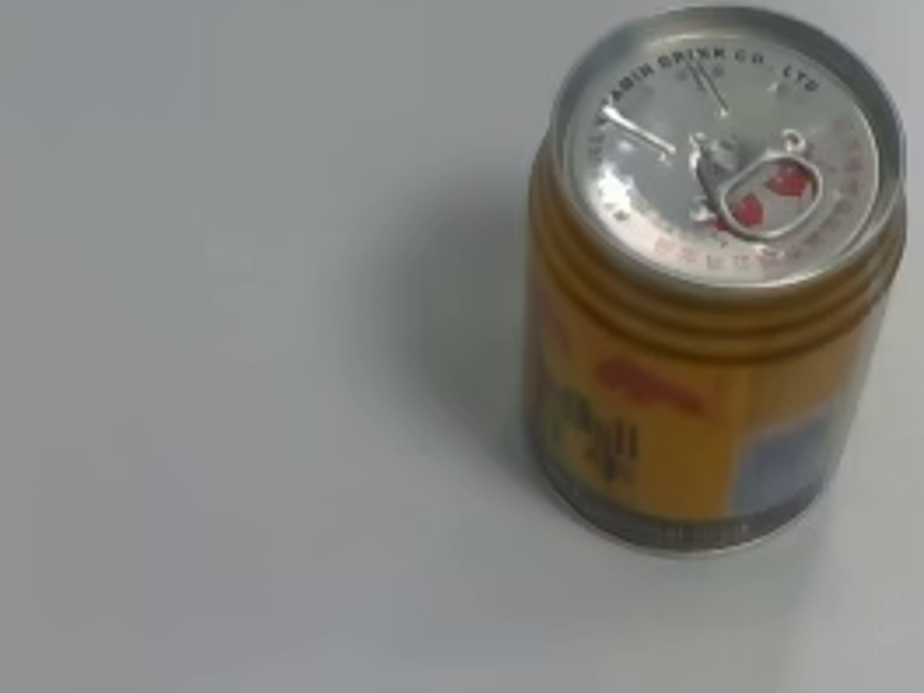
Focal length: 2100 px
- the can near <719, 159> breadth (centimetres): 6.1
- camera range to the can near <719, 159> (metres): 0.348
